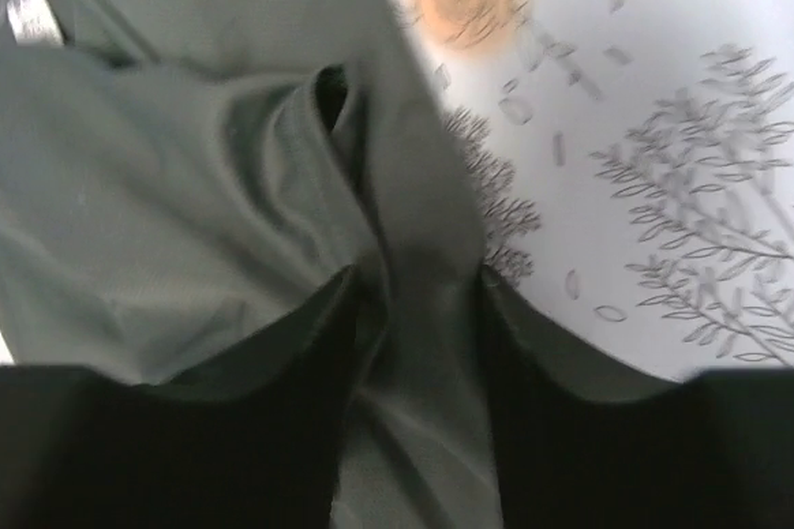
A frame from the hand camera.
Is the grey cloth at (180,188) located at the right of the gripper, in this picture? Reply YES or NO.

NO

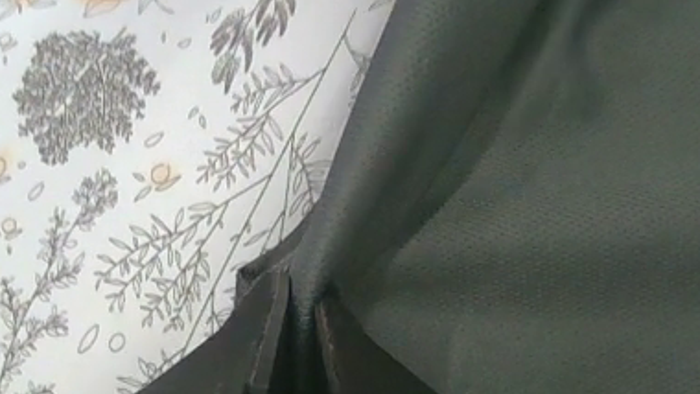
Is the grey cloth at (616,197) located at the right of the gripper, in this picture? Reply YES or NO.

YES

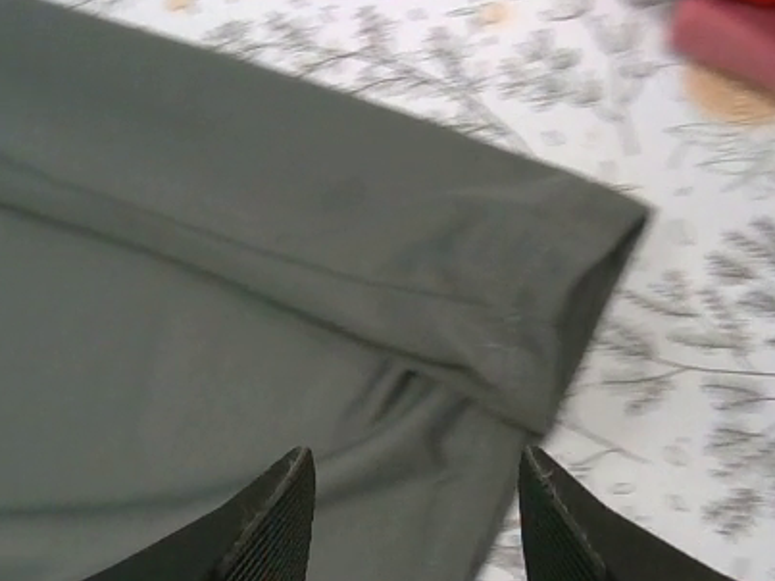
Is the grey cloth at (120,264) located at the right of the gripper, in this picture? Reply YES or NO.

NO

